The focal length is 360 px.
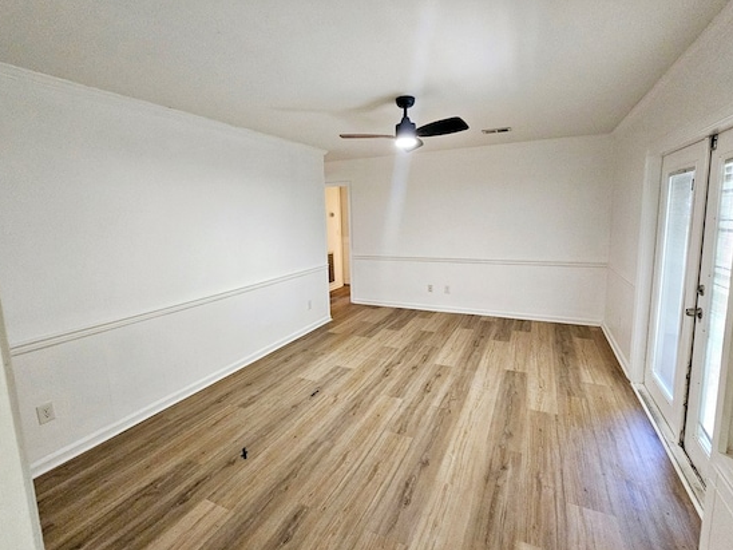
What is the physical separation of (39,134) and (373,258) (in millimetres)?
4147

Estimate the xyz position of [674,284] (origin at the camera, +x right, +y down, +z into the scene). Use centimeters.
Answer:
(219, 6, 247)

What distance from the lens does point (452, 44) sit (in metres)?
1.82

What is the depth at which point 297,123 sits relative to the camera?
10.6ft

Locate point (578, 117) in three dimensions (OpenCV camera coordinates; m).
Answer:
(1.99, -1.49, 3.25)

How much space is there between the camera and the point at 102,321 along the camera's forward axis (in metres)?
2.48

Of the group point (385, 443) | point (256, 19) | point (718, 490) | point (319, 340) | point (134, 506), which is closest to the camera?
point (718, 490)

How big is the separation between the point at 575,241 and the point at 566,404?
2.42m

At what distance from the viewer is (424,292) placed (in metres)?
5.41

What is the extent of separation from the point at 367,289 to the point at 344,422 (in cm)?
333

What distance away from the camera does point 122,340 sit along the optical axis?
2600mm

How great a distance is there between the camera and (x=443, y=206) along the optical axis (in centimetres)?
503

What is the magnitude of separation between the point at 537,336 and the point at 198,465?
359 cm

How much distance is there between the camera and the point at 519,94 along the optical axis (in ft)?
8.49

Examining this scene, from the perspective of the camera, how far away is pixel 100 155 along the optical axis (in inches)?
94.9

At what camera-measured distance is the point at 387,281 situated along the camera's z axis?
5661 mm

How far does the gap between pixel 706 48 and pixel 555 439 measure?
2.36m

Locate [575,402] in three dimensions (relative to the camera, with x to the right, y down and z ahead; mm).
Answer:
(1632, 983, 2750)

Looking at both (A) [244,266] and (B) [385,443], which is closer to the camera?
(B) [385,443]

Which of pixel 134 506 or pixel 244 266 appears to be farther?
pixel 244 266

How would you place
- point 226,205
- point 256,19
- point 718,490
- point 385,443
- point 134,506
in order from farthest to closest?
point 226,205 > point 385,443 > point 134,506 > point 256,19 > point 718,490

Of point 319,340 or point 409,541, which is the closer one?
point 409,541

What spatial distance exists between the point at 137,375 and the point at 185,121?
2.02 m
